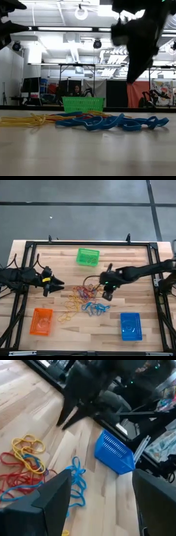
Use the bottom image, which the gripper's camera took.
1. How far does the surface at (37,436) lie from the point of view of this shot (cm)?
It's roughly 41.5 cm from the lens.
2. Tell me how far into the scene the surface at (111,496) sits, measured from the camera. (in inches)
18.2 in or so.
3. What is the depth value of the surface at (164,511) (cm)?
6.9 cm or so.
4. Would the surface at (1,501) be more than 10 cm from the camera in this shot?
Yep
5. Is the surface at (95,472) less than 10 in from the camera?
Nope
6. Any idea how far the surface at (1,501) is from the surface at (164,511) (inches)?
approx 10.7 in
